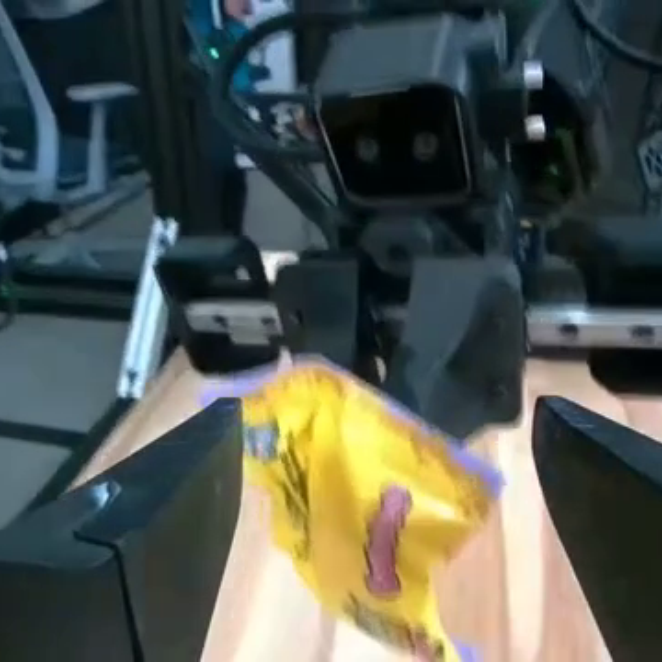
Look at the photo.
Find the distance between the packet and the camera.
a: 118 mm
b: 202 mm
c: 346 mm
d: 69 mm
a
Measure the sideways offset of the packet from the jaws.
left: 8 mm
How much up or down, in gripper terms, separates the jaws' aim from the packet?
down: 19 mm
